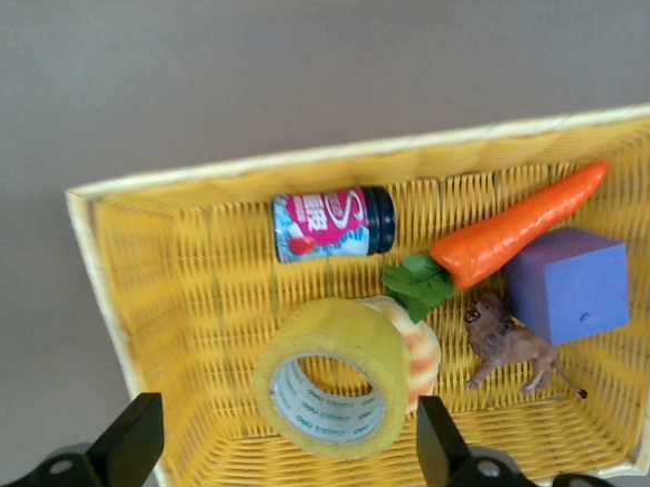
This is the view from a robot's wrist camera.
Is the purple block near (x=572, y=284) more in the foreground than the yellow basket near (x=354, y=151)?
no
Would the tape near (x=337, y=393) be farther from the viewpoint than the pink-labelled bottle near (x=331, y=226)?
yes
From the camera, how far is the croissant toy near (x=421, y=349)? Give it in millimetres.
330
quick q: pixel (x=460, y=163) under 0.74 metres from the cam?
yes
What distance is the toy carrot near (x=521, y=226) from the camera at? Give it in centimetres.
31.0
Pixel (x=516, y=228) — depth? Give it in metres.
0.309
